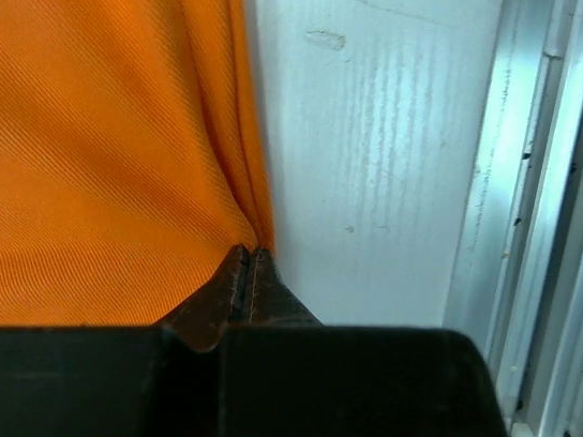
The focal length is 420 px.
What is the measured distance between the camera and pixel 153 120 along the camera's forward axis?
134 millimetres

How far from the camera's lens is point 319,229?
0.511ft

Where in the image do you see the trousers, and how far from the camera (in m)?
(74, 132), 0.134 m

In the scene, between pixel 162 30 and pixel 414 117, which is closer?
pixel 162 30

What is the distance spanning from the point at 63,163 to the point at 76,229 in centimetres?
2.4

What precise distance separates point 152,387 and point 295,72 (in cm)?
12.6

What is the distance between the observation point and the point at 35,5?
125 mm

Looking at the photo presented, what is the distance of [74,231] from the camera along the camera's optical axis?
0.14 m

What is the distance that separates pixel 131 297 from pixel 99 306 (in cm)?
1.3

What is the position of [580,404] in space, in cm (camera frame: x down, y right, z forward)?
(7.4, 11.4, 17.3)

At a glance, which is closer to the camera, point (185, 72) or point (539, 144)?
point (185, 72)

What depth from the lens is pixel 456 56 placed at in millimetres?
143

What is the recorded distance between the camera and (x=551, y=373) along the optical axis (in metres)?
0.17

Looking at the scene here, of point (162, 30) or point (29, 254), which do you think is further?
point (29, 254)

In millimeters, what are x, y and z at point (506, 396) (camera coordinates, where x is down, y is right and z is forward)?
(72, 86, 173)

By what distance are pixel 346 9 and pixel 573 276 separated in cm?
12.9

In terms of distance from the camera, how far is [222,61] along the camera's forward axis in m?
0.13

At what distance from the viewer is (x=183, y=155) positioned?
0.14 metres
